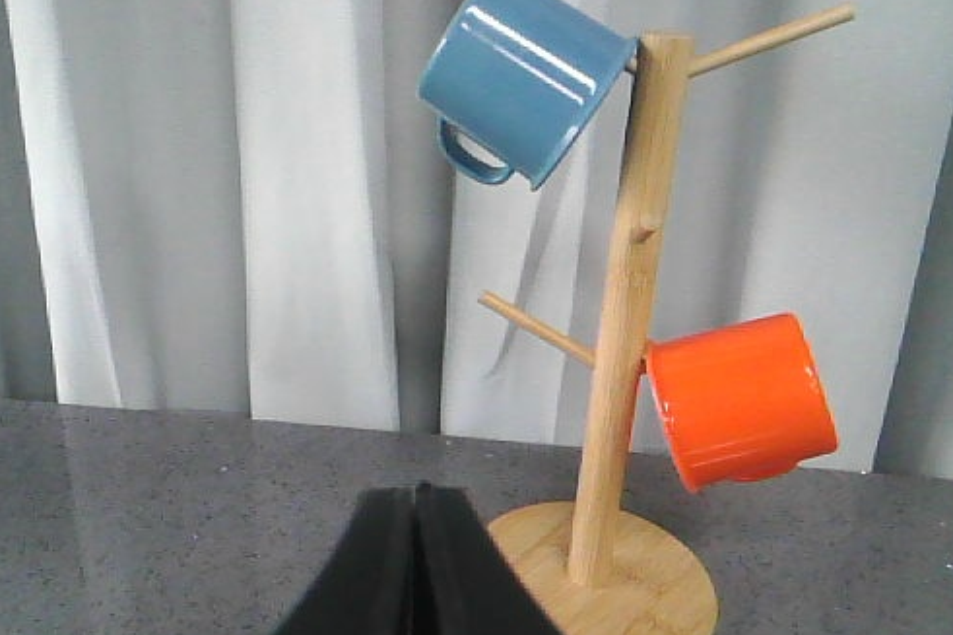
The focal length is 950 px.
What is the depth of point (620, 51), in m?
0.373
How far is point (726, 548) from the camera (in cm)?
54.3
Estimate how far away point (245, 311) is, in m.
0.652
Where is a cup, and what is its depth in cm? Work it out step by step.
Location: (521, 72)
Edge pixels: (443, 37), (581, 127)
Apparent span = √((581 − 443)² + (127 − 37)²) = 165 px
Actual span ≈ 6.6 cm
Depth = focal length × actual span ÷ apparent span = 950 × 6.6 ÷ 165 = 38.0 cm
